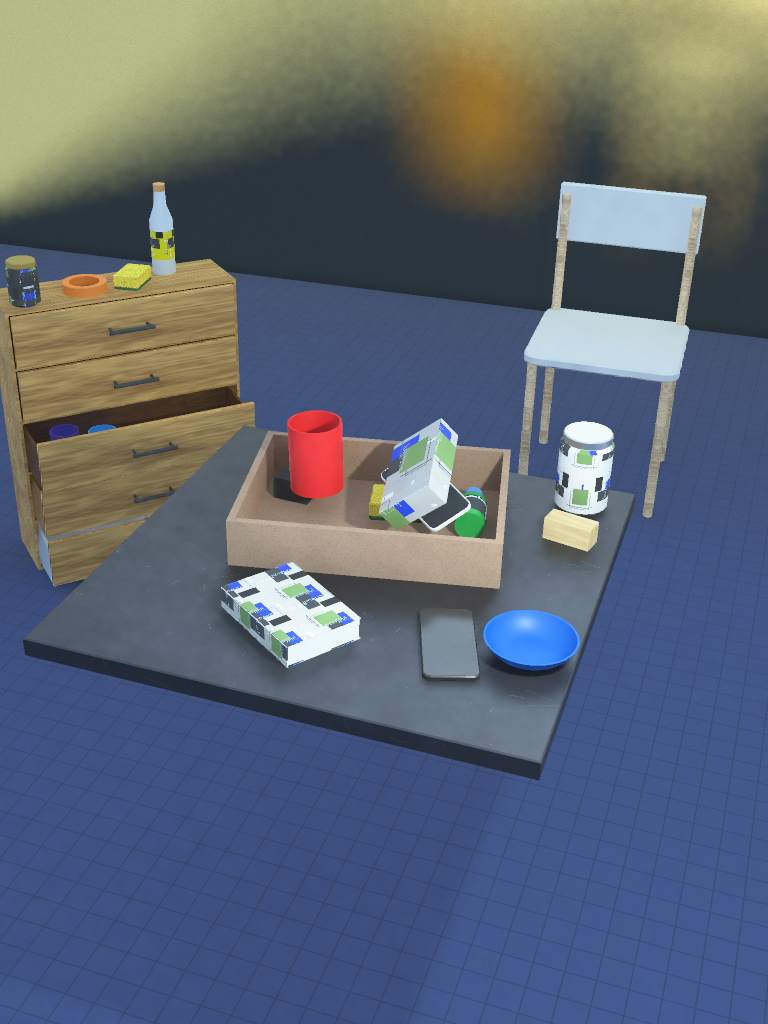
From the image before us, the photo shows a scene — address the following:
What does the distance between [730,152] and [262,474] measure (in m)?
3.319

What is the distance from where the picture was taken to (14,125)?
545.6 centimetres

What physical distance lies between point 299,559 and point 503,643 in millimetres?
336

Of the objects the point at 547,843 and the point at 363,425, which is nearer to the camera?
the point at 547,843

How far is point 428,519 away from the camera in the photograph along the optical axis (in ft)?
6.213

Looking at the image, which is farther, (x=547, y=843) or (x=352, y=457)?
(x=547, y=843)

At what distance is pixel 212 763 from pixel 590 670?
943 millimetres

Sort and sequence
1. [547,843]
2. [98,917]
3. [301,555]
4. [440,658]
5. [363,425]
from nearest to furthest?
[440,658] < [301,555] < [98,917] < [547,843] < [363,425]

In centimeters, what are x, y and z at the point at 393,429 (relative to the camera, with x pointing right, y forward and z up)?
(3.2, 416.0, 27.5)

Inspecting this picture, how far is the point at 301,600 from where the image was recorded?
1.705 metres

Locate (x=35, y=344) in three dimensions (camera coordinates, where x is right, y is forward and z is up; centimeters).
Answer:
(-85.2, 305.6, 41.0)

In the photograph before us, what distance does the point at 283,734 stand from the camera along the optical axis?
109.95 inches

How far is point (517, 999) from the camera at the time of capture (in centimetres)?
218.9

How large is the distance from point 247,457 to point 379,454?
0.246 metres

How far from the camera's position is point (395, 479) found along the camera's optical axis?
6.146 ft

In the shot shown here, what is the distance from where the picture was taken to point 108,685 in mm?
2931

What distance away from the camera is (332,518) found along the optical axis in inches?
77.25
